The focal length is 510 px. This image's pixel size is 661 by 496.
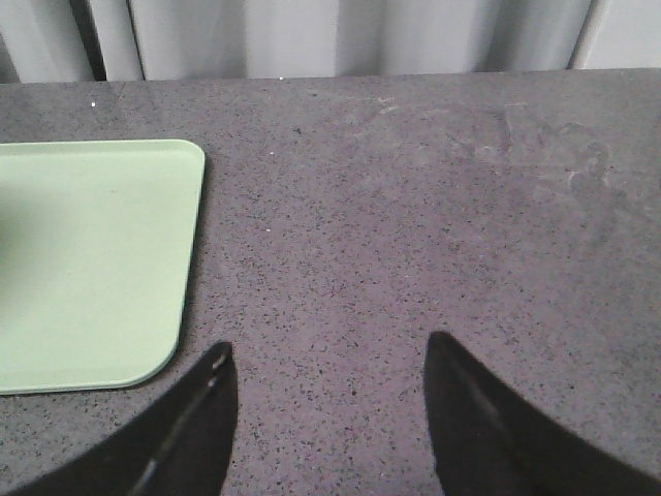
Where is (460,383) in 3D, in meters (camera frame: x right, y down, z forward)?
(0.023, 0.026, 0.090)

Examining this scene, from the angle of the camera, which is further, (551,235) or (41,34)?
(41,34)

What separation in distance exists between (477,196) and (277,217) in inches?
7.39

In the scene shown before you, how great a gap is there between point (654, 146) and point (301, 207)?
1.237 feet

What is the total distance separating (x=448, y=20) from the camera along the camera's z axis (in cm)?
59.9

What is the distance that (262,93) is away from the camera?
596 mm

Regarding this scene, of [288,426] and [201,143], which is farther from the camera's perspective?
[201,143]

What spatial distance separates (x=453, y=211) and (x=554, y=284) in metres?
0.105

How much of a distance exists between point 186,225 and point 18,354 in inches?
6.10

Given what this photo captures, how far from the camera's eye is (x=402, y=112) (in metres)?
0.573

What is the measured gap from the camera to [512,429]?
0.075 metres

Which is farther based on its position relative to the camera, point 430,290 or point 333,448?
point 430,290

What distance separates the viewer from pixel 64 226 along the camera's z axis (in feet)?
1.434

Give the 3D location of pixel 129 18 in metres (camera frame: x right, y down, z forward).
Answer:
(-0.218, -0.240, 0.567)

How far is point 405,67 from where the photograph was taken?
644 mm

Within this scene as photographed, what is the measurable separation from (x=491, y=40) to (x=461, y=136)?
175 mm

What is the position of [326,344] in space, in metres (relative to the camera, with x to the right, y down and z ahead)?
(0.000, 0.078, 0.364)

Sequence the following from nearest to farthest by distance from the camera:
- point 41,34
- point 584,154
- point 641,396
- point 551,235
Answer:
1. point 641,396
2. point 551,235
3. point 584,154
4. point 41,34

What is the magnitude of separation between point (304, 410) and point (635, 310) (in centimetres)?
26.2

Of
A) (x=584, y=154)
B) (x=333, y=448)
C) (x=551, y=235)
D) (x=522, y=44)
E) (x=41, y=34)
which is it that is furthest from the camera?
(x=522, y=44)

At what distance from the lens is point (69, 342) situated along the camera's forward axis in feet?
1.180

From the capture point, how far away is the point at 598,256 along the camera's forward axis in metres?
0.426

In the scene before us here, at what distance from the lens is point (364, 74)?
25.33 inches
